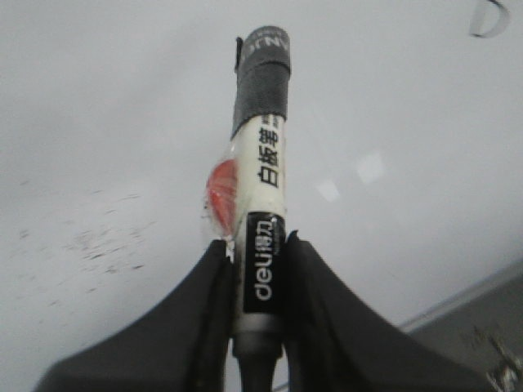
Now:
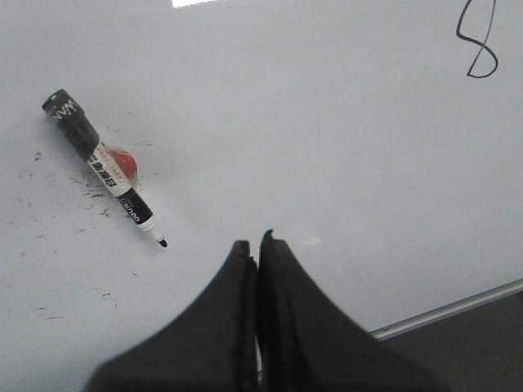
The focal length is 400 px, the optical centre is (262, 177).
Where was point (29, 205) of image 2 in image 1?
[32, 280]
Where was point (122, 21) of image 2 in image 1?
[80, 78]
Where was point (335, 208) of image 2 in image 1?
[355, 217]
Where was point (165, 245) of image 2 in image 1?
hidden
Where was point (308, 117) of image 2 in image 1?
[310, 132]
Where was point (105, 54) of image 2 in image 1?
[69, 117]
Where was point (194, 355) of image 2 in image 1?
on the gripper
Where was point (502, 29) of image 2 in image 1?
out of view
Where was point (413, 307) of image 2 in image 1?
[452, 292]
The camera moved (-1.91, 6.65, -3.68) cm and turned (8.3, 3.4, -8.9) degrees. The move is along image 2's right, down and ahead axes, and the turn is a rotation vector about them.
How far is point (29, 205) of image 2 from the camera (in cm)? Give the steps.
Same point in image 1: (32, 280)
Lens distortion: small
With the camera's turn undone = (32, 280) rotated by (-8.3, -3.4, 8.9) degrees = (-31, 307)
Shift in y = 307 - 205 = 102 px
Pixels from centre = 307 - 177 = 130 px
Depth = (focal length * move down - pixels from centre * move ahead) / shift = (400 * 6.65 - 130 * (-3.68)) / 102 = (2660 - (-478.4)) / 102 = 3138.4 / 102 = 30.8 cm
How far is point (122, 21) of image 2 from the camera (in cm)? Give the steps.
Same point in image 1: (80, 78)
Lens distortion: small
With the camera's turn undone = (80, 78) rotated by (-8.3, -3.4, 8.9) degrees = (70, 107)
Shift in y = 107 - 21 = 86 px
Pixels from centre = 107 - 177 = -70 px
Depth = (focal length * move down - pixels from centre * move ahead) / shift = (400 * 6.65 - (-70) * (-3.68)) / 86 = (2660 - 257.6) / 86 = 2402.4 / 86 = 27.9 cm
